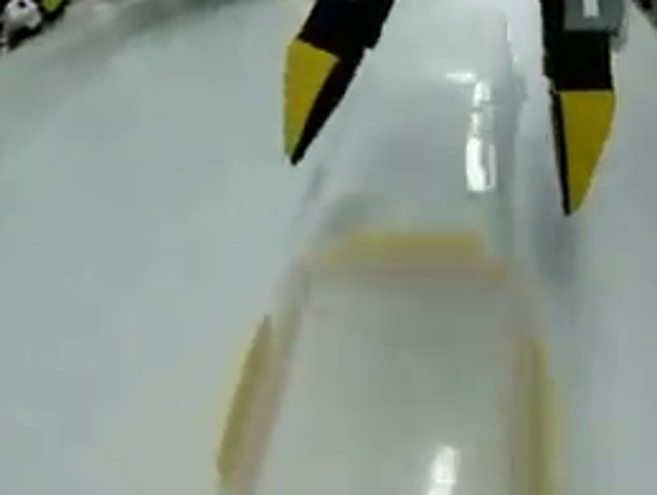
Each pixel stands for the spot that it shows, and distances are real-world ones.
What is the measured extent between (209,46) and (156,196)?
0.280 metres

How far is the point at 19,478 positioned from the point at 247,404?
0.111 metres

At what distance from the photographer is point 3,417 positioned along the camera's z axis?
0.715 ft

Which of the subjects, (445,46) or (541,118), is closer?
(541,118)

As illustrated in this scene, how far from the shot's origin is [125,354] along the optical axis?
23.4cm

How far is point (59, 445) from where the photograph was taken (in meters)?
0.201

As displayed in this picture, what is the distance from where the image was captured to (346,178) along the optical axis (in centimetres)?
30.9

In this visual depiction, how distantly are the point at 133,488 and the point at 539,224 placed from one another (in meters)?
0.225

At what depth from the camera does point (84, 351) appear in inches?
9.43

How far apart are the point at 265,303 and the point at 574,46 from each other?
169mm

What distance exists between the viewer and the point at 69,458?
0.196m

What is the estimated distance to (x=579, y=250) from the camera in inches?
9.67

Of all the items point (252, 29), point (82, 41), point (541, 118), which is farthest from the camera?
point (82, 41)

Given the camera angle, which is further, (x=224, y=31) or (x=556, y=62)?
(x=224, y=31)

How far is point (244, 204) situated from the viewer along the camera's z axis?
0.305 meters

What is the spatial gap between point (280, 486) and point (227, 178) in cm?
20.2

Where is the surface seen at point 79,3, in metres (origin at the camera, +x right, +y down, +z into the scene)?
(-0.491, -0.505, 0.907)

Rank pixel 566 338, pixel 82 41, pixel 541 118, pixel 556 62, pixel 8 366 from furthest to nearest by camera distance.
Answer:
pixel 82 41, pixel 541 118, pixel 8 366, pixel 566 338, pixel 556 62

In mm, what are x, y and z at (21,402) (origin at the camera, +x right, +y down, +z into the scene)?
(-151, 64, 223)

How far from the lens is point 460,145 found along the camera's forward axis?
0.324 metres

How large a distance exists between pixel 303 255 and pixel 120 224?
12.5 centimetres

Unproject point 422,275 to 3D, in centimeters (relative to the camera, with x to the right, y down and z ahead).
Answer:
(4.2, 1.2, 24.2)

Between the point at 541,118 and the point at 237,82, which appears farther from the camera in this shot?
the point at 237,82
